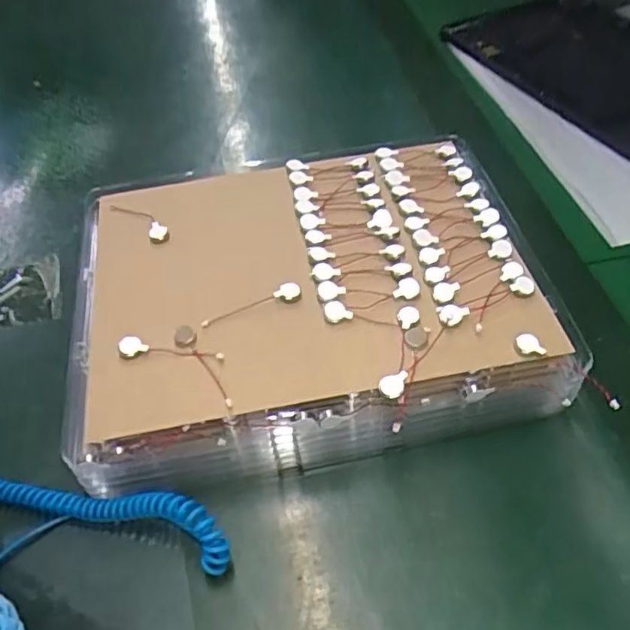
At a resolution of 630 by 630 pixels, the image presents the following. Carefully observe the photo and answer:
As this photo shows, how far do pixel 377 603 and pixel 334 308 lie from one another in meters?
0.117

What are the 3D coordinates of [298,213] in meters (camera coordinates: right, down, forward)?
(-0.008, -0.050, 0.296)

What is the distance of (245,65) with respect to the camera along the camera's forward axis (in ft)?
1.430

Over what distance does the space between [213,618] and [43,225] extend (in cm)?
26.4

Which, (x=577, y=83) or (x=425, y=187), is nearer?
(x=425, y=187)

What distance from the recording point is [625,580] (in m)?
0.222

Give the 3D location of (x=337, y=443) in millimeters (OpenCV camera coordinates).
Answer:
(9, 53, 247)

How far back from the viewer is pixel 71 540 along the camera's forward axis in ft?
0.817

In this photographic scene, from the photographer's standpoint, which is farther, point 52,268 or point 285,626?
point 52,268

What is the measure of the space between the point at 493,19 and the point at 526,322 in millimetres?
326

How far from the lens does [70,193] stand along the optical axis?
1.295 ft

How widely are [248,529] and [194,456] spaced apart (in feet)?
0.123

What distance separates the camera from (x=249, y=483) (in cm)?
25.4

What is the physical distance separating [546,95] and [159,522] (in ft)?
1.265

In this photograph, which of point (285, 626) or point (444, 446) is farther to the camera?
point (444, 446)

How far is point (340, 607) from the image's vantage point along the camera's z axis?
22.5 cm

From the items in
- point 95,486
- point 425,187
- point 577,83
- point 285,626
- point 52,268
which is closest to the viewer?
point 285,626

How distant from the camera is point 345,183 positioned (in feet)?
1.000

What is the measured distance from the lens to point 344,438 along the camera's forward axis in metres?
0.246

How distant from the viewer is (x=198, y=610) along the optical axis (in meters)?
0.227

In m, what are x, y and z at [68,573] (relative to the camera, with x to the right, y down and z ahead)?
(-0.098, 0.102, 0.236)

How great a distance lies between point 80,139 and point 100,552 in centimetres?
29.8

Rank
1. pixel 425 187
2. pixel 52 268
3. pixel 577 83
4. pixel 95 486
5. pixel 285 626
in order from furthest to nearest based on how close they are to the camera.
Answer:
pixel 577 83 > pixel 52 268 > pixel 425 187 > pixel 95 486 > pixel 285 626
